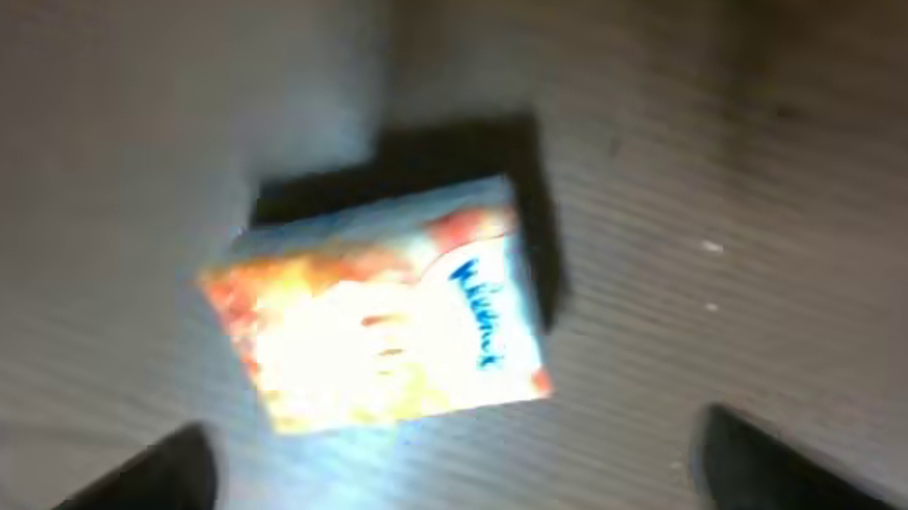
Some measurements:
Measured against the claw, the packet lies left.
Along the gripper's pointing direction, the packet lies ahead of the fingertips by 39 mm.
